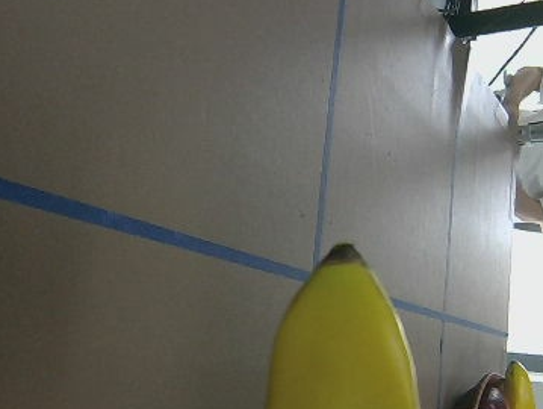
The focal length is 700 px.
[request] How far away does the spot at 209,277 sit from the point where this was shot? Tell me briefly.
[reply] The camera sees the spot at 209,277 at a depth of 19.7 in.
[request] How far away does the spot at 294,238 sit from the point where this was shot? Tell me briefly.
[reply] The camera sees the spot at 294,238 at a depth of 23.9 in.
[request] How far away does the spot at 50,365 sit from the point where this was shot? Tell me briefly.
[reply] The camera sees the spot at 50,365 at a depth of 14.8 in.
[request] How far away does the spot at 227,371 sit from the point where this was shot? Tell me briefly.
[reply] The camera sees the spot at 227,371 at a depth of 20.5 in.
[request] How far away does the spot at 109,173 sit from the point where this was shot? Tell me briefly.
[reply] The camera sees the spot at 109,173 at a depth of 16.4 in.
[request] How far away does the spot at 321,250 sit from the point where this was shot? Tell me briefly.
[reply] The camera sees the spot at 321,250 at a depth of 25.7 in.
